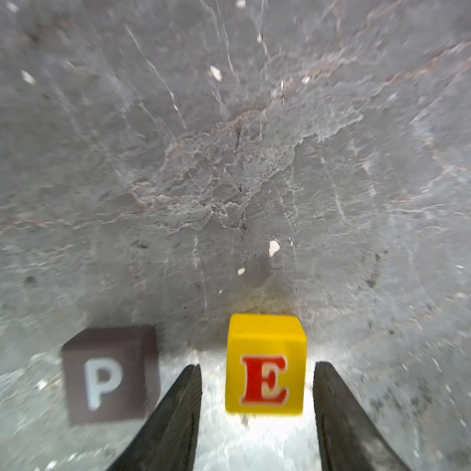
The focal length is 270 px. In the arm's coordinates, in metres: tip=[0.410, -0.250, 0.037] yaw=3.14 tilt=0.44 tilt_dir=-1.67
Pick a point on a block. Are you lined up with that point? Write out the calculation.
Block: at (267, 338)
Going straight down, the gripper lands at: (257, 380)
Gap right in the image ≈ 0.004 m
Gap up in the image ≈ 0.014 m
Image right, in the arm's axes = (cos(yaw), sin(yaw)) = (cos(3.14), sin(3.14)) = (-1.000, 0.002)
Image up, in the arm's axes = (-sin(yaw), cos(yaw)) = (-0.002, -1.000)
Move = gap right × image right + gap up × image up = 0.004 × (-1.000, 0.002) + 0.014 × (-0.002, -1.000) = (-0.004, -0.014) m
New position = tip + move = (0.410, -0.250) + (-0.004, -0.014) = (0.406, -0.264) m
Distance to move = √((-0.004)² + (-0.014)²) = 0.015 m
Lined up (within 0.02 m)? 0.015 < 0.02, so yes
